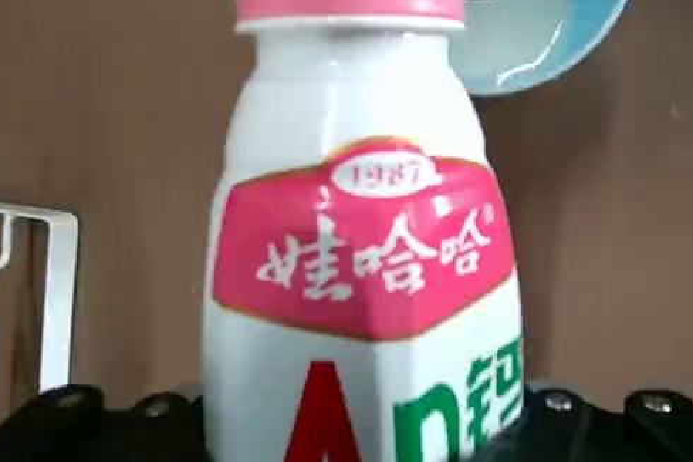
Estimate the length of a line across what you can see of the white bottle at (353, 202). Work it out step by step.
Real size ≈ 4.5 cm
Opposite edges: (213, 205), (500, 199)
Size in pixels = √((500 - 213)² + (205 - 199)²) = 287 px
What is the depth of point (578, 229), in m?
0.217
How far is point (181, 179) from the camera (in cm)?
24.7
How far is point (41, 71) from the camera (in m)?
0.258
